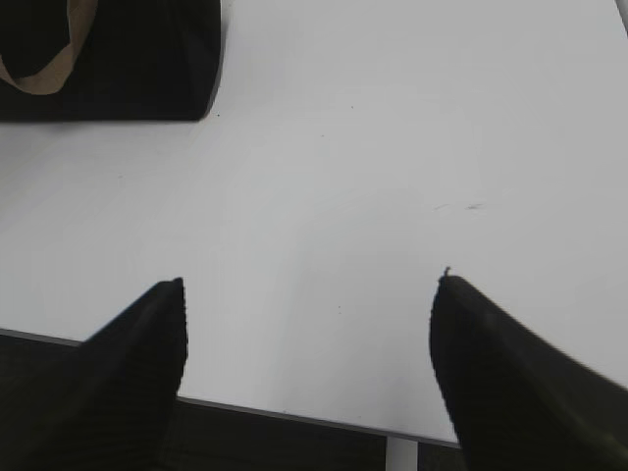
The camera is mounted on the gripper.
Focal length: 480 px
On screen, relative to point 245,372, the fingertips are higher.
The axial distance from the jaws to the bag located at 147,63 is 0.323 m.
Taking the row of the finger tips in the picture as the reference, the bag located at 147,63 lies above it.
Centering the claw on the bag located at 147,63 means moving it 0.130 m left and 0.024 m up.
